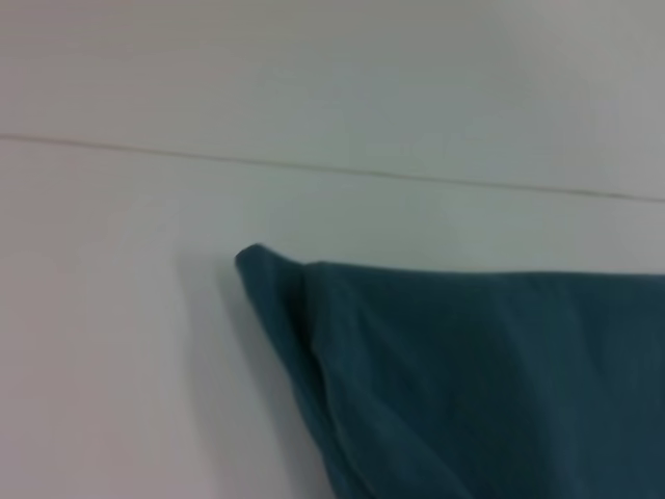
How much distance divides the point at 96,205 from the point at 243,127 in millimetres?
99

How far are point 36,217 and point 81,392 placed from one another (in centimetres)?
8.1

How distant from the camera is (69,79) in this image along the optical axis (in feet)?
1.040

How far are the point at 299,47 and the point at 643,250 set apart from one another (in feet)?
0.823

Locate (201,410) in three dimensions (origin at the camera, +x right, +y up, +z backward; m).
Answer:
(-0.044, -0.056, -0.226)

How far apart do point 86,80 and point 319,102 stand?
130 millimetres

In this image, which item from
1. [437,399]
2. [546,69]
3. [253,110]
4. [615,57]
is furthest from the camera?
[615,57]

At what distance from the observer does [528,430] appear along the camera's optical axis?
0.268 meters

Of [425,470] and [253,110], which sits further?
[253,110]

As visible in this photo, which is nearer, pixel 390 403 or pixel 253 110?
pixel 390 403

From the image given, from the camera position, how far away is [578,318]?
328 mm

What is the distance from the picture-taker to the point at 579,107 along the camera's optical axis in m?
0.495

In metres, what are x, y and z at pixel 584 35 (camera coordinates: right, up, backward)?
(0.244, 0.206, -0.603)

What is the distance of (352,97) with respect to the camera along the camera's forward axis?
396 millimetres

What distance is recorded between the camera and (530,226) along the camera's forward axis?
1.211 ft

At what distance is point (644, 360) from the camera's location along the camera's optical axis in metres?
0.323

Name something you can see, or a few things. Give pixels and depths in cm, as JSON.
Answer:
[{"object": "shirt", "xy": [457, 385], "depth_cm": 27.1}, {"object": "table", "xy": [114, 343], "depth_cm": 23.2}]

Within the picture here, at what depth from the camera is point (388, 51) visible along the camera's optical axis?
0.451 m
